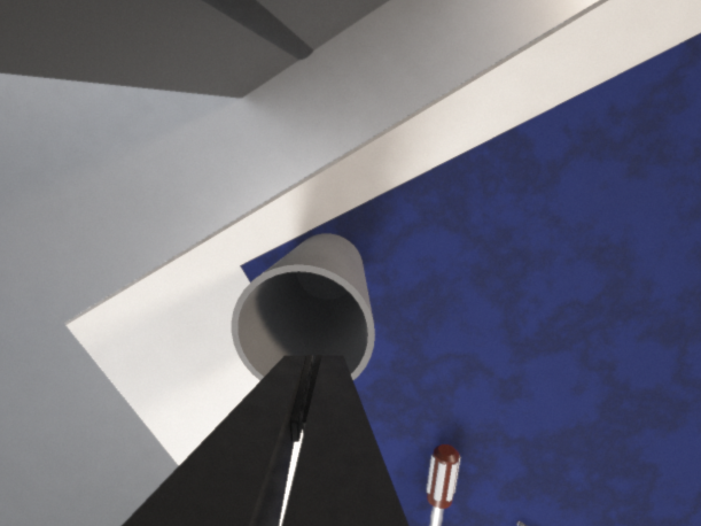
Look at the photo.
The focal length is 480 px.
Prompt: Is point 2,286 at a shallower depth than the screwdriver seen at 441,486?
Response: No

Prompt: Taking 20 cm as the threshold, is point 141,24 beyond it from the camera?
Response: Yes

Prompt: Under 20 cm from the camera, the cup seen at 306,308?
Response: No

